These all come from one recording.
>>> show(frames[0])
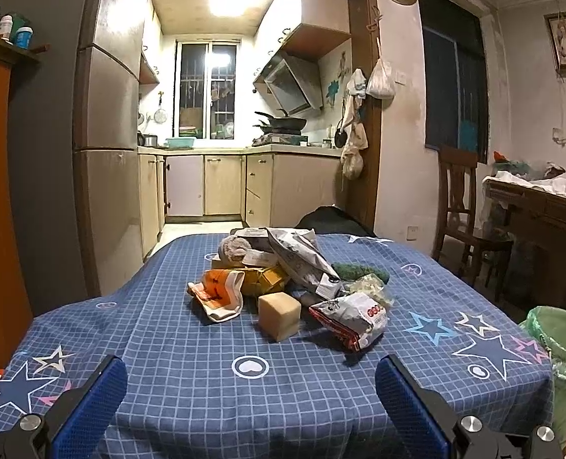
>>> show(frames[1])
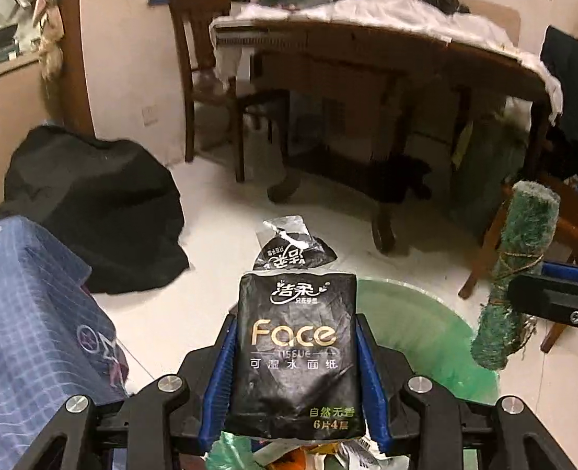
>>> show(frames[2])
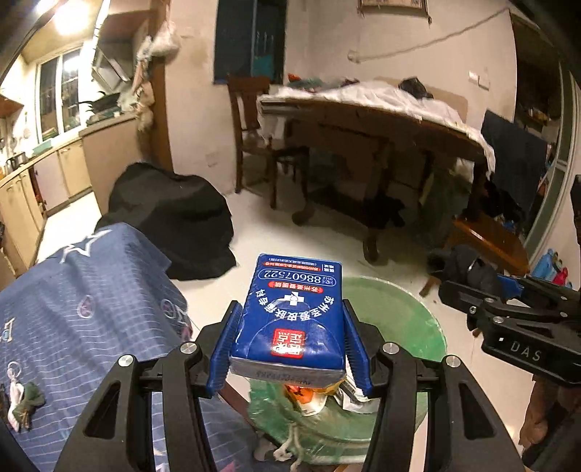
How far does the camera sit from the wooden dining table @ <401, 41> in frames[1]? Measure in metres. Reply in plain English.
The wooden dining table @ <401, 41> in frames[1] lies at roughly 0.49 m from the camera.
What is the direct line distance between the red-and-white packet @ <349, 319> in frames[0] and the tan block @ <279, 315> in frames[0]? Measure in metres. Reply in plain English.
The actual distance between the red-and-white packet @ <349, 319> in frames[0] and the tan block @ <279, 315> in frames[0] is close to 0.08 m.
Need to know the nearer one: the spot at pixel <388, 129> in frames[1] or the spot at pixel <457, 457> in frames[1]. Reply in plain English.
When the spot at pixel <388, 129> in frames[1] and the spot at pixel <457, 457> in frames[1] are compared by distance to the camera, the closer is the spot at pixel <457, 457> in frames[1].
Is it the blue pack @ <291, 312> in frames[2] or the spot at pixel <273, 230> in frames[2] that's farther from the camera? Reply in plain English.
From the camera's viewpoint, the farther of the blue pack @ <291, 312> in frames[2] and the spot at pixel <273, 230> in frames[2] is the spot at pixel <273, 230> in frames[2].
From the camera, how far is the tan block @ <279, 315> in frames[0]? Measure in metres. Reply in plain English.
Measured from the camera, the tan block @ <279, 315> in frames[0] is 0.33 m away.
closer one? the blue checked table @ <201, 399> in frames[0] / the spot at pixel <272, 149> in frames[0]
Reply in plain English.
Of the two, the blue checked table @ <201, 399> in frames[0] and the spot at pixel <272, 149> in frames[0], the one nearest the camera is the blue checked table @ <201, 399> in frames[0].
